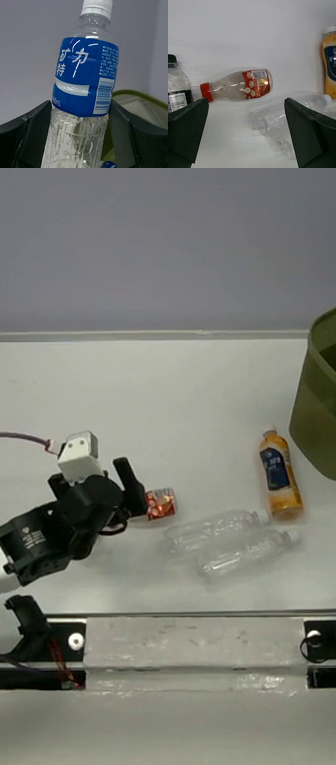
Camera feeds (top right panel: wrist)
can u tell if the red-labelled bottle near <240, 85> is left or right of gripper

Left, as far as I can tell.

How much farther forward along the gripper's pointing direction is the red-labelled bottle near <240, 85> than the fingertips in meters?

0.090 meters along the approach axis.

